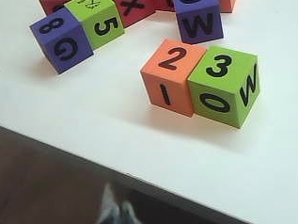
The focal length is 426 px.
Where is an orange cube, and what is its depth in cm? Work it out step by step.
Position in the image: (172, 75)
Edge pixels: (164, 108), (176, 40)
Span in pixels = sqrt((176 - 164)^2 + (108 - 40)^2) = 69 px
Real span: about 7.1 cm
Distance from the camera = focal length * real span / span in pixels = 426 * 7.1 / 69 = 43.8 cm
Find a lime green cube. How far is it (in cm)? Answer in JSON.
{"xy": [224, 86], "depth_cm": 38.4}
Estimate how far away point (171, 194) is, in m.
0.374
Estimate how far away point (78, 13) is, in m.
0.523
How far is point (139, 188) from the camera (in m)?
0.397
